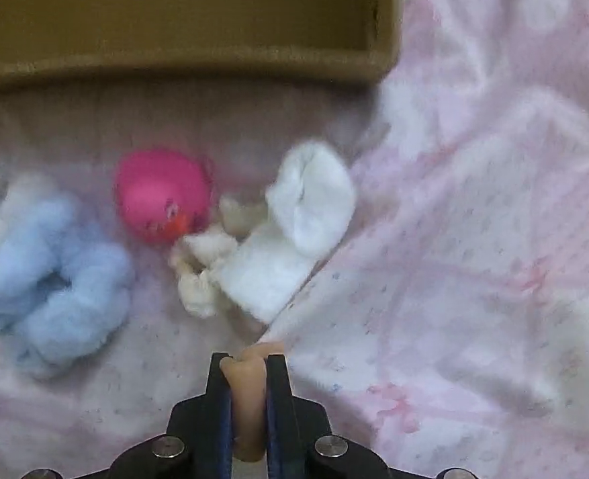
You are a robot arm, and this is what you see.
Q: Give the pixel coordinates of a cream scrunchie.
A: [203, 269]
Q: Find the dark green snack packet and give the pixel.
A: not in view
